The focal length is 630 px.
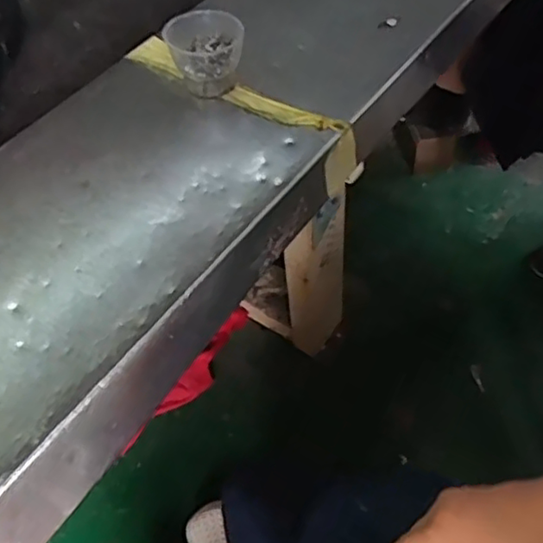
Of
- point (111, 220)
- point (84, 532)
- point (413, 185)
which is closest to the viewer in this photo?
point (111, 220)

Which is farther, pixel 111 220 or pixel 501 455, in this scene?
pixel 501 455

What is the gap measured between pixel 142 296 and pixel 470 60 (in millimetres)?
718

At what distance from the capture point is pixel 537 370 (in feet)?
3.685

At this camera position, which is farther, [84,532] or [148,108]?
[84,532]

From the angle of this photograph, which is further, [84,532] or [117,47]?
[84,532]

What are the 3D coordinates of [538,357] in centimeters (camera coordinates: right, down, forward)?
(48.9, 15.8, 113.4)

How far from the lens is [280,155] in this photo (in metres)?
0.490

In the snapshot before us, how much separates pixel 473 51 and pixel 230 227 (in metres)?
0.634

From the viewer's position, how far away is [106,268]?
446 millimetres

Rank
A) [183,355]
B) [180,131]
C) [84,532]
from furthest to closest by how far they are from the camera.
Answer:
[84,532] > [180,131] > [183,355]

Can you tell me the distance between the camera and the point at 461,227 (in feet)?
4.299

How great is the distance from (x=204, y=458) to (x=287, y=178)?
716 millimetres

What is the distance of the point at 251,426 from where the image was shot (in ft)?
3.552

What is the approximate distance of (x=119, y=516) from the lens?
1016mm

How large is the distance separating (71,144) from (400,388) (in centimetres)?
78.4

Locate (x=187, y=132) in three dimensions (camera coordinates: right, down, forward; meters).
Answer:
(-0.068, -0.115, 0.524)

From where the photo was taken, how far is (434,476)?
1.020 meters

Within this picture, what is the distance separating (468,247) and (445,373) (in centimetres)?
29.0

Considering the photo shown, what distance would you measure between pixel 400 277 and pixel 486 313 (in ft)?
0.581

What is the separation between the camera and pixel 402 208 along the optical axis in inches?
51.83

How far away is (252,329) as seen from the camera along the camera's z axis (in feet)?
3.820

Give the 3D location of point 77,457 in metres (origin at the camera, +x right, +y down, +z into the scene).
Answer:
(-0.114, 0.109, 0.384)
